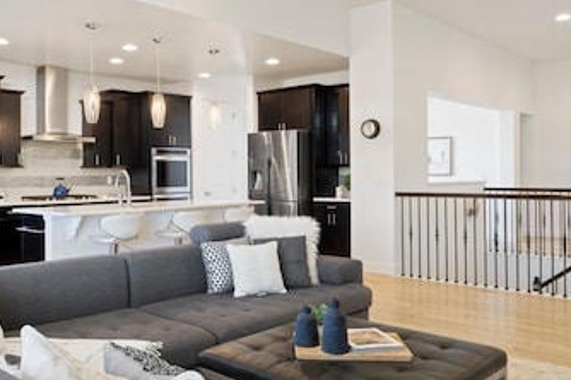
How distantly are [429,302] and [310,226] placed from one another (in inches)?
63.3

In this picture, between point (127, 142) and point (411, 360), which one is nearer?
point (411, 360)

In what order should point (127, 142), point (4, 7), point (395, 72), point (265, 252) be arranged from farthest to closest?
point (127, 142) → point (395, 72) → point (4, 7) → point (265, 252)

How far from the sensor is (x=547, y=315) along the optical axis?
470 cm

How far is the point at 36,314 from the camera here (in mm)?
2858

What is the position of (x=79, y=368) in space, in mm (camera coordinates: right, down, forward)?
(-470, 406, 1257)

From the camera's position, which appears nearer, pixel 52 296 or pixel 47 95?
pixel 52 296

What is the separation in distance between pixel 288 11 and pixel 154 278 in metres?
3.55

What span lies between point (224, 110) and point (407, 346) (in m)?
6.45

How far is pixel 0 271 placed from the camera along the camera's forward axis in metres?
2.84

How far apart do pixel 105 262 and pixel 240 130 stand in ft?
18.1

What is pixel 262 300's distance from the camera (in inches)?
139

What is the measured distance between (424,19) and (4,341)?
20.1 feet

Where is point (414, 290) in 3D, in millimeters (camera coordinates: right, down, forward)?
(1218, 956, 5623)

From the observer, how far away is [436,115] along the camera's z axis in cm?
1022

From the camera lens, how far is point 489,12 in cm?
699

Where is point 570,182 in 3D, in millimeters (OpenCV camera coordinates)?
(4635, -140, 9830)

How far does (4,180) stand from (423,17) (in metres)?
5.64

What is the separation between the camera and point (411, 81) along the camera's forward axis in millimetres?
6772

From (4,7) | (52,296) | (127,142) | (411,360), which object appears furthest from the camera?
(127,142)

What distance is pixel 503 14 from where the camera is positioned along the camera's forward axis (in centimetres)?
708

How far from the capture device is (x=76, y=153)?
25.7ft
